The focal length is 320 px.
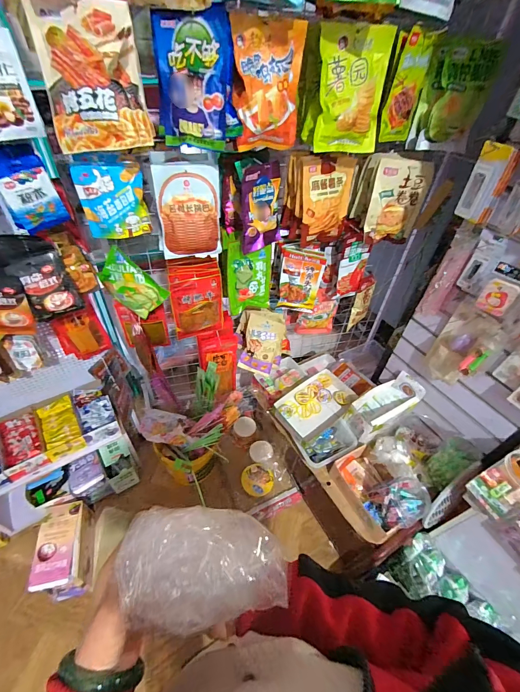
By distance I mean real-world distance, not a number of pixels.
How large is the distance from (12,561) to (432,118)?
192.3 centimetres

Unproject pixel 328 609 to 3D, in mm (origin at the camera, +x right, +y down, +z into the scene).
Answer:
(70, 269, 327)

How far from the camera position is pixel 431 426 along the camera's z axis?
115.0 centimetres

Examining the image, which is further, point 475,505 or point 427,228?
point 427,228

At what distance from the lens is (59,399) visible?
121.3cm

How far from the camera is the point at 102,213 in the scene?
764 millimetres

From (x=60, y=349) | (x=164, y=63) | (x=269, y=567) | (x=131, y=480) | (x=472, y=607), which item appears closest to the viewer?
(x=269, y=567)

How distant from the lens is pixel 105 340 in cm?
117.7

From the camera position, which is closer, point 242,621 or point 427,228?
point 242,621

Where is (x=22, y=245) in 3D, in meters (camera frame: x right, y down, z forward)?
(-0.592, -0.251, 0.798)

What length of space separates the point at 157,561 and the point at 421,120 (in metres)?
1.120

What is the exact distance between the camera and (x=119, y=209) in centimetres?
75.7

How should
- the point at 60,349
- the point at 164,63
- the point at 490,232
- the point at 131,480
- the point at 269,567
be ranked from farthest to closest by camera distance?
the point at 131,480 → the point at 60,349 → the point at 490,232 → the point at 164,63 → the point at 269,567

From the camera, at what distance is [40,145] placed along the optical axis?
3.050 feet

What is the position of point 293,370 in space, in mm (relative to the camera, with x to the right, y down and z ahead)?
(141, 102, 1335)

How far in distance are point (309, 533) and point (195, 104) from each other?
1.413 metres

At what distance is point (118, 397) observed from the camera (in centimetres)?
120.6

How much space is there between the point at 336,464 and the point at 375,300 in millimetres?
838

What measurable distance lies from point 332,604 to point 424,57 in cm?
111.0

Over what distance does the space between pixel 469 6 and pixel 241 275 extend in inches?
30.59

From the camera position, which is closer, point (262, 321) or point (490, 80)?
point (490, 80)

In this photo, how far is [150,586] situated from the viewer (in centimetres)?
27.5

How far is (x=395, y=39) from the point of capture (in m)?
0.717
